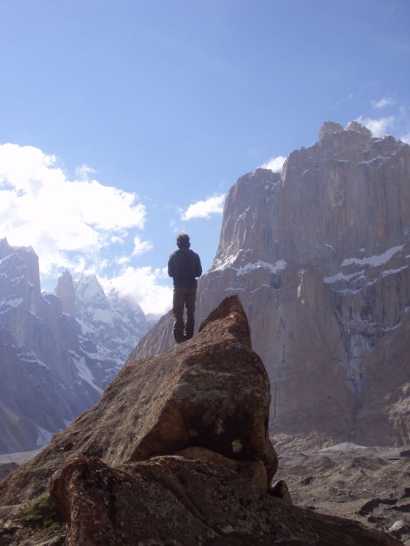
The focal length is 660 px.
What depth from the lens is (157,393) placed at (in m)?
8.27

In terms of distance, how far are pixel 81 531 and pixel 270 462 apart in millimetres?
3500

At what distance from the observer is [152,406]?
315 inches

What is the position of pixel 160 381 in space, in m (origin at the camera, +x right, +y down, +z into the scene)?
(-0.58, 1.42, 8.63)

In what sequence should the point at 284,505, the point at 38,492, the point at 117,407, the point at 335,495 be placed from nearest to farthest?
the point at 284,505 → the point at 38,492 → the point at 117,407 → the point at 335,495

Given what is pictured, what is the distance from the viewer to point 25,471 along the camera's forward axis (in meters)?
8.41

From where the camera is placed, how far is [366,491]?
61.2 m

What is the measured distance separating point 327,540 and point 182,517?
5.31 ft

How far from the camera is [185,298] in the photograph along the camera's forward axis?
12.4 m

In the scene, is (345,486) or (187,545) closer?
(187,545)

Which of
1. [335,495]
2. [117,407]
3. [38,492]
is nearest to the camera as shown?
[38,492]

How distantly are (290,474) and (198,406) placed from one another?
72973 mm

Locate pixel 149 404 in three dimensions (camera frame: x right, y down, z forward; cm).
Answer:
(-68, 163, 817)

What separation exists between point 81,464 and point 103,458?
2640 mm

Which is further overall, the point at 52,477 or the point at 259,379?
the point at 259,379

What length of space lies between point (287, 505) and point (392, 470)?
66.0m

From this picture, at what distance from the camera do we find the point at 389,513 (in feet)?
173

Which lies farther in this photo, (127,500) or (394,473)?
(394,473)

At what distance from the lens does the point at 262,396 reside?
7602 millimetres

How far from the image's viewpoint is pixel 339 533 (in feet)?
21.2

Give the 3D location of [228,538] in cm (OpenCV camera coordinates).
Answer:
(20, 226, 560)

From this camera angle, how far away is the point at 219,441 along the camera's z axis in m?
7.37

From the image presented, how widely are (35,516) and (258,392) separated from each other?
112 inches
